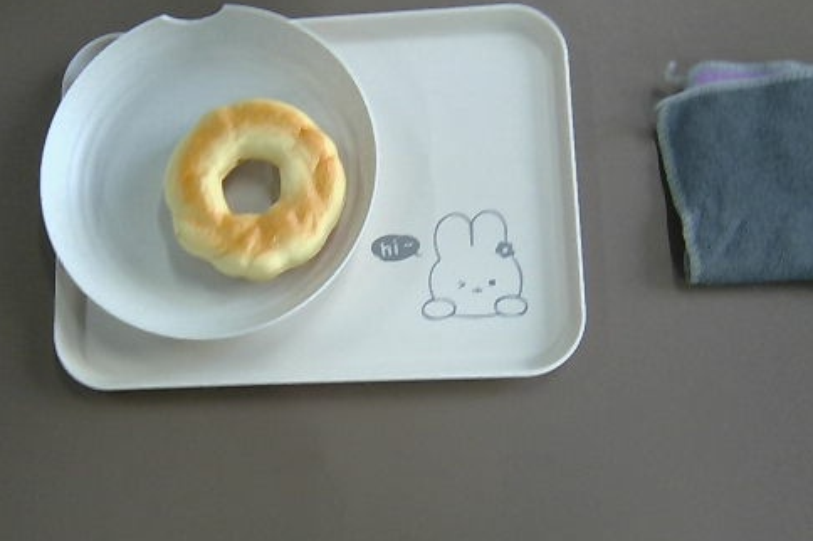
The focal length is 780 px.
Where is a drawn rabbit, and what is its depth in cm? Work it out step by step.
Pixel: (477, 279)
Edge pixels: (472, 217), (474, 316)
Size in pixels = sqrt((474 - 472)^2 + (316 - 217)^2) = 99 px
Actual size: about 5.9 cm
Depth = focal length * actual size / size in pixels = 780 * 5.9 / 99 = 46.5 cm
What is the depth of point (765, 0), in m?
0.461
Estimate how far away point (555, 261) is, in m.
0.450
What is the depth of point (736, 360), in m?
0.433
